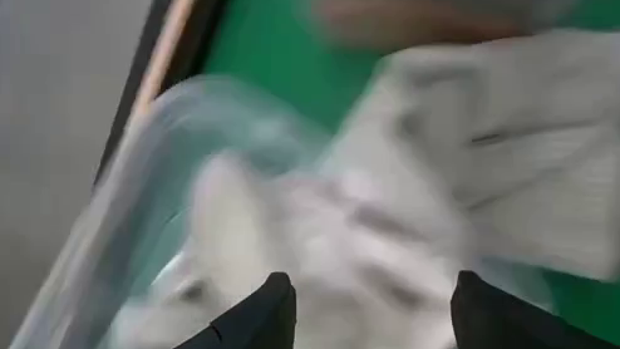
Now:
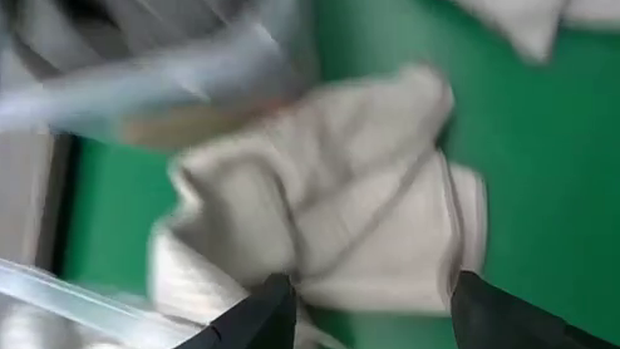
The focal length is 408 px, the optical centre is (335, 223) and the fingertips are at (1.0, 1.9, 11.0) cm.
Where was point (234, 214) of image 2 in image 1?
[427, 122]
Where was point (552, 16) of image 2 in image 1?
out of view
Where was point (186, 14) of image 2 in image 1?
out of view
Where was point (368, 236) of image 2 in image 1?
[525, 189]
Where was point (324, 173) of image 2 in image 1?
[519, 115]
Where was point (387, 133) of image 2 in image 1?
[589, 95]
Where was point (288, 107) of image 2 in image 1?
[519, 39]
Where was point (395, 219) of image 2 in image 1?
[559, 183]
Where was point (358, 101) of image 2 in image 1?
[580, 52]
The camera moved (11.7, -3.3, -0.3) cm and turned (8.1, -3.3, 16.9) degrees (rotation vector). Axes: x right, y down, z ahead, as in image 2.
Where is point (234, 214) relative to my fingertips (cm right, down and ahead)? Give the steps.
In image 1: (427, 122)
Lens distortion: small
Without the rotation = (427, 122) rotated by (-8.1, 3.3, -16.9) degrees = (424, 155)
Disparity in x = 424 - 234 = 190 px
Pixels from centre = 424 - 335 = 89 px
Depth = (focal length * move right - pixels from centre * move ahead) / disparity = (408 * 11.7 - 89 * (-0.3)) / 190 = (4773.6 - (-26.7)) / 190 = 4800.3 / 190 = 25.3 cm
Right of the camera = (x - centre x) * depth / focal length = (234 - 335) * 25.3 / 408 = -6.3 cm
Down from the camera = (y - centre y) * depth / focal length = (214 - 223) * 25.3 / 408 = -0.6 cm
From the fingertips = (right, down, depth) - fingertips = (-6.3, -0.6, 25.3) - (1.0, 1.9, 11.0) = (-7.3, -2.5, 14.3) cm
Would the fingertips close on that exact spot? no
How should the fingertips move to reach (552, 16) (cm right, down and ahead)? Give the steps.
In image 1: out of view, so can't triangulate
Estimated depth ≈ 25.9 cm
Right of the camera ≈ 14.0 cm
Down from the camera ≈ -13.3 cm
From the fingertips = (right, down, depth) - fingertips = (14.0, -13.3, 25.9) - (1.0, 1.9, 11.0) = (13.0, -15.2, 14.9) cm
Would the fingertips close on that exact spot? no
